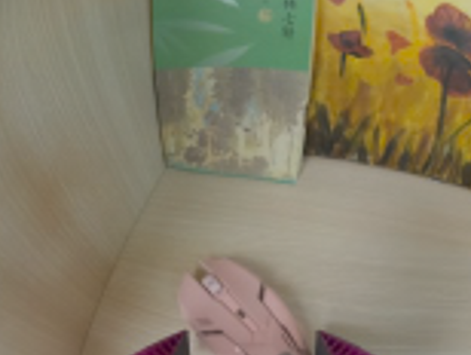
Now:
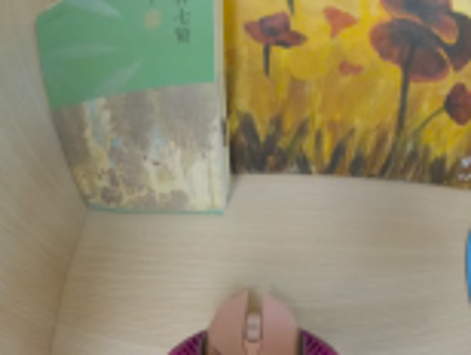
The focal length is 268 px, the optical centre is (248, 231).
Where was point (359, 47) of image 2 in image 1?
[411, 64]
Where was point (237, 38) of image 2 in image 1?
[321, 44]
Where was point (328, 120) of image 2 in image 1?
[385, 119]
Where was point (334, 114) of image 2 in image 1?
[390, 115]
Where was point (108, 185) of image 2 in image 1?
[195, 144]
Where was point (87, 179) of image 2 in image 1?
[174, 137]
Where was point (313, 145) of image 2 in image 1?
[372, 138]
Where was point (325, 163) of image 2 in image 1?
[380, 155]
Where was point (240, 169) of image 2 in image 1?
[310, 152]
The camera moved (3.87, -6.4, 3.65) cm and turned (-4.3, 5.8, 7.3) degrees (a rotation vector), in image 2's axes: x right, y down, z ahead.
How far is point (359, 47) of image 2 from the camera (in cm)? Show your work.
In image 1: (411, 64)
Lens distortion: too large to triangulate
Estimated depth ≈ 17.0 cm
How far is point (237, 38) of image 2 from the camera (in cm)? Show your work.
In image 1: (321, 44)
Lens distortion: too large to triangulate
Estimated depth ≈ 17.8 cm
